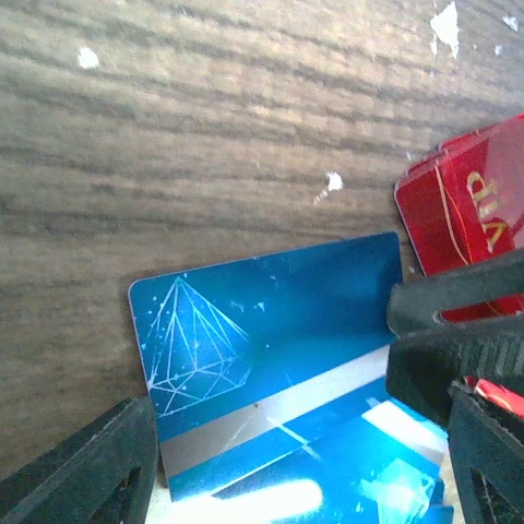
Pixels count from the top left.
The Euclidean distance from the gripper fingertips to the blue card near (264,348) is 2.4cm.
